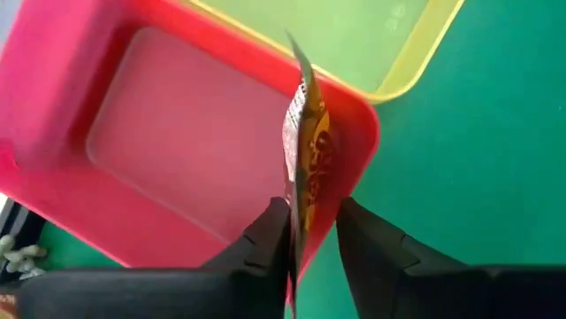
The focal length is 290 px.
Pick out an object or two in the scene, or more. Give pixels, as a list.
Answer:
- orange-brown sachet (305,151)

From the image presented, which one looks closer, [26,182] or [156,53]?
[26,182]

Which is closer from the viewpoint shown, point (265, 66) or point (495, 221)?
point (265, 66)

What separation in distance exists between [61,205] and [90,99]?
0.254 ft

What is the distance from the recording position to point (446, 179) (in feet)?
0.599

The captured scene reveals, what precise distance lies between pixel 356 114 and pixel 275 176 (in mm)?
82

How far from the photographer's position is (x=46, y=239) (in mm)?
218

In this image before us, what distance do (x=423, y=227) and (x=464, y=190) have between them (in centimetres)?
3.5

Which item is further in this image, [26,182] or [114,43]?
[114,43]

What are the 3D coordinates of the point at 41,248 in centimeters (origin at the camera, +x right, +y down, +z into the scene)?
(-18.5, 6.5, 21.4)

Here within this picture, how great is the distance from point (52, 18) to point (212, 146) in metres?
0.108

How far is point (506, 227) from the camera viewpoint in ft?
0.591

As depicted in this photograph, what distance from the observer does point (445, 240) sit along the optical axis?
18.5 cm

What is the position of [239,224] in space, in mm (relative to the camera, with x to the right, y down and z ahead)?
(-32, 43, 199)

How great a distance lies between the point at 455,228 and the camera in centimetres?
18.4

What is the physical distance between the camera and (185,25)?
0.508ft

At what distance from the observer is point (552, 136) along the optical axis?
0.174m

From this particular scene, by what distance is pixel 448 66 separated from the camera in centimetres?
17.8
